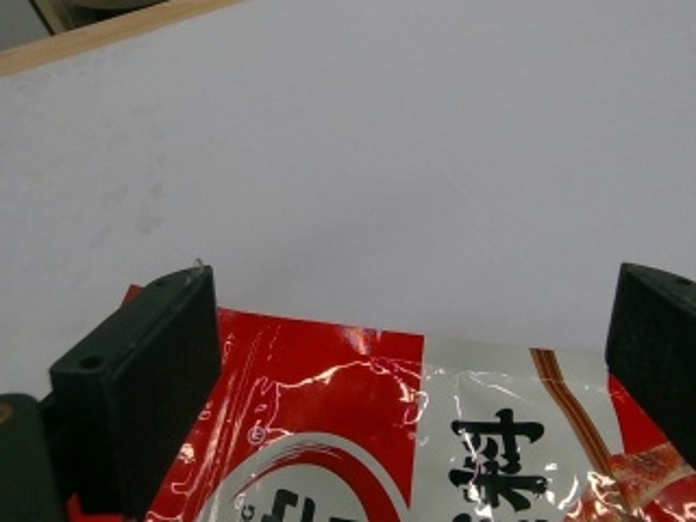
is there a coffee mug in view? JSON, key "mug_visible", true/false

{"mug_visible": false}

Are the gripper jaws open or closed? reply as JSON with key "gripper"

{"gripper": "open"}

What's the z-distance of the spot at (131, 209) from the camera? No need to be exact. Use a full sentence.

Judging by eye, the spot at (131, 209) is 0.23 m from the camera.

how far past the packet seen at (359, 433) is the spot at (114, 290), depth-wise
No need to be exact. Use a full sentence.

The spot at (114, 290) is more remote from the camera than the packet seen at (359, 433) by 0.06 m.

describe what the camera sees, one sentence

Two black gripper fingers are on either side of a shiny red and white food packet with dark East Asian lettering, lying on a pale surface with a wooden edge at the top left.

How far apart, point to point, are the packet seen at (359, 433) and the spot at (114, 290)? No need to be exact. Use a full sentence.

The real-world distance between the packet seen at (359, 433) and the spot at (114, 290) is approximately 0.12 m.

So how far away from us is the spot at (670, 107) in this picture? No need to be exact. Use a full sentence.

The spot at (670, 107) lies at roughly 0.24 m from the camera.

